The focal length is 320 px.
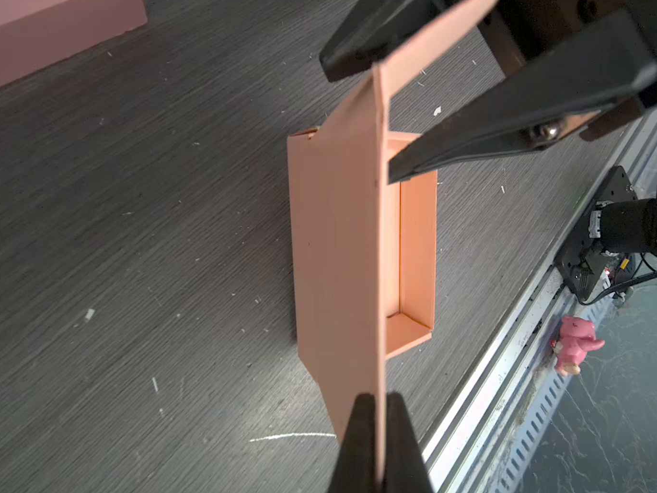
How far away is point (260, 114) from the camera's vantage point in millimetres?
259

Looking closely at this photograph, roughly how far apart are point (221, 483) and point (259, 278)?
13.5 centimetres

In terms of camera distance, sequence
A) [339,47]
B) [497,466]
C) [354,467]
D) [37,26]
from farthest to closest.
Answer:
[497,466], [37,26], [339,47], [354,467]

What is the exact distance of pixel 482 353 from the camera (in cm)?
32.7

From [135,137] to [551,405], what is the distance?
1.556 feet

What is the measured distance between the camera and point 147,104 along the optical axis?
0.24 m

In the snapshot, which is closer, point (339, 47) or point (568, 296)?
point (339, 47)

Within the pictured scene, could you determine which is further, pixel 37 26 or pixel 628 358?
pixel 628 358

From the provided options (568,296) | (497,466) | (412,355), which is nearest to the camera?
(412,355)

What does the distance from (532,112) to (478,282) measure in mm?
271

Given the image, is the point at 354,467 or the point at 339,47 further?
the point at 339,47

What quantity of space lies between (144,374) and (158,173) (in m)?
0.12

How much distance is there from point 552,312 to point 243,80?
40.3 centimetres

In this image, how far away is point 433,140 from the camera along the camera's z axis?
0.329 feet

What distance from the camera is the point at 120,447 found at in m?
0.23

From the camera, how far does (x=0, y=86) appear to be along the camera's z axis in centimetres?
21.4

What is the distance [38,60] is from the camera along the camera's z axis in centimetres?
21.2

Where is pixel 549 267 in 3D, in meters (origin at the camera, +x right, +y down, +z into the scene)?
(0.273, 0.025, 0.363)

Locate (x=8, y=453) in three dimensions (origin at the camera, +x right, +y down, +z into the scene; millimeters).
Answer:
(-174, 107, 214)

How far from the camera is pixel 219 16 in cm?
25.1

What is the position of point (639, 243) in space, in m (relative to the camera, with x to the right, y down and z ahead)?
(0.367, -0.002, 0.329)

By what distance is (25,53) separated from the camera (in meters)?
0.20

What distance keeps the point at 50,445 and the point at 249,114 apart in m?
0.23
